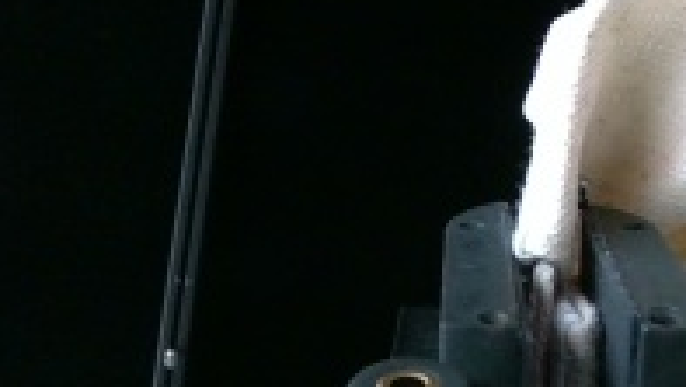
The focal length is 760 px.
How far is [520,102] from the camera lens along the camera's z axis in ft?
3.87

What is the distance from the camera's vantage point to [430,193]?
1169 millimetres

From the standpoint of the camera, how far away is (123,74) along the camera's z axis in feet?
3.52

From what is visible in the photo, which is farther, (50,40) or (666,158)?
(50,40)

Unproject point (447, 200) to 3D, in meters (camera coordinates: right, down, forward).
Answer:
(0.166, 0.011, 1.176)

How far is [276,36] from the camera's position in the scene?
110.1 cm

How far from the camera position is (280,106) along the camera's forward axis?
1112mm

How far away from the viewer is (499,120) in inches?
46.32

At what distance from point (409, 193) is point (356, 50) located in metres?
0.23

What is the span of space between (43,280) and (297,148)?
0.38 meters

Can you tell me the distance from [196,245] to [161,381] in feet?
0.65

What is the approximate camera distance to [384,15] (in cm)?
112.8

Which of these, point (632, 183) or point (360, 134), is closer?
point (632, 183)

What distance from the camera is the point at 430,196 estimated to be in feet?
3.84

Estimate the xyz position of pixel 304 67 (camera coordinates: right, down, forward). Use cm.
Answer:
(-4.9, -17.8, 111.4)

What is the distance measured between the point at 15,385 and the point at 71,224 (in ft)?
0.76

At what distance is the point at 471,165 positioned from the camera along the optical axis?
1.18 m

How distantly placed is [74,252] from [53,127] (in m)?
0.17

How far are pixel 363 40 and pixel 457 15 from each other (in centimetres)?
15.1

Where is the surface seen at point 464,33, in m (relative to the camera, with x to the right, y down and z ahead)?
(0.189, -0.245, 1.154)
